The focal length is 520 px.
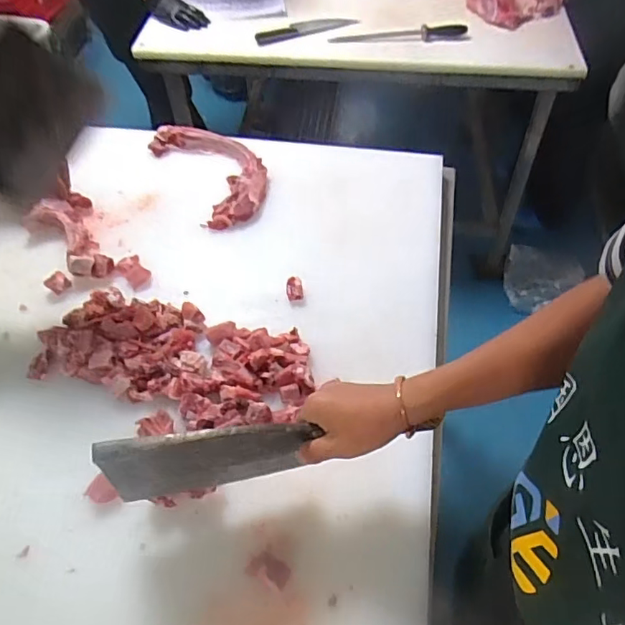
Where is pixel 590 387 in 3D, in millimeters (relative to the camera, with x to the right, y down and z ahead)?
(157, 43, 276)

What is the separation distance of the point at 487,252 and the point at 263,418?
1393 mm

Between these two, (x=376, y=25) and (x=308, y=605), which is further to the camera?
(x=376, y=25)

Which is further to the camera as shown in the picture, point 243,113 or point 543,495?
point 243,113

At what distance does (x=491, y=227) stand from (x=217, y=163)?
118.5 cm

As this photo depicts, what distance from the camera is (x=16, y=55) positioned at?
2.135 feet

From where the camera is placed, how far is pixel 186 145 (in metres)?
1.015

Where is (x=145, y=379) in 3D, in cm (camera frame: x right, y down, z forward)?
(-21.4, 9.2, 69.1)

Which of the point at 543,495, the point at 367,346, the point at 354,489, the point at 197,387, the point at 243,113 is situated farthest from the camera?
the point at 243,113

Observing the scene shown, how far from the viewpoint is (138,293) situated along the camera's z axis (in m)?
0.815

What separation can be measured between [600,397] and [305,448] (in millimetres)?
313

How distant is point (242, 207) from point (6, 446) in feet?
1.610

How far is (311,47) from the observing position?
1.378 meters

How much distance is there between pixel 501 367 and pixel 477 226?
1.487 m

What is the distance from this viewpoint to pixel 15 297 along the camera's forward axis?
80.6 centimetres

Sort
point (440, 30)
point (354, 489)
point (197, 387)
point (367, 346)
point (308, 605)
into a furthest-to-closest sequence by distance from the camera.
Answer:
point (440, 30) → point (367, 346) → point (197, 387) → point (354, 489) → point (308, 605)

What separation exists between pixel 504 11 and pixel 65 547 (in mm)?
1478

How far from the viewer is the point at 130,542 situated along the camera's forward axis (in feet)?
1.879

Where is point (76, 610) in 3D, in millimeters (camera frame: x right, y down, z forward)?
(-246, 314, 527)

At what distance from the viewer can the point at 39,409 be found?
0.684m

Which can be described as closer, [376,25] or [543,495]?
[543,495]

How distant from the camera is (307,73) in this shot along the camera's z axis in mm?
1408

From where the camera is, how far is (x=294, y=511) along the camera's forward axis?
0.578 metres
